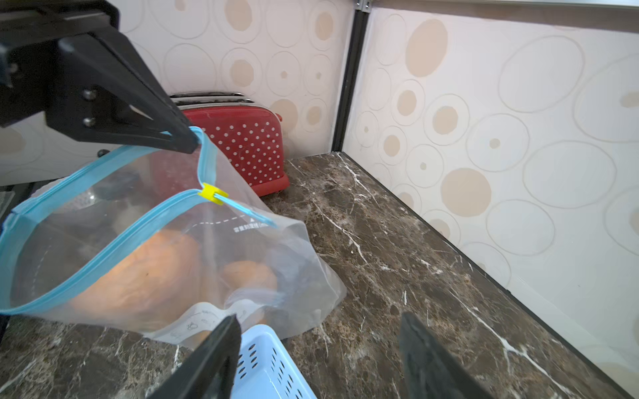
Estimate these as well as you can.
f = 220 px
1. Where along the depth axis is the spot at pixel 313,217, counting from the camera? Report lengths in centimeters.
The depth is 50.6 cm.
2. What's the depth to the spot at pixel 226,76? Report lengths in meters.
The spot at pixel 226,76 sits about 0.539 m away.
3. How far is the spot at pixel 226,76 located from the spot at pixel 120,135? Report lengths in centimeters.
Just about 45.0 cm.
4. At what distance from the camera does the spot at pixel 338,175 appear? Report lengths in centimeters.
Depth: 66.0 cm.
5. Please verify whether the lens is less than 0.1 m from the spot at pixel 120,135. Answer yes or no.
No.
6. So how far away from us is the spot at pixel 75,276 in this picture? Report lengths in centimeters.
The camera is 12.1 cm from the spot at pixel 75,276.
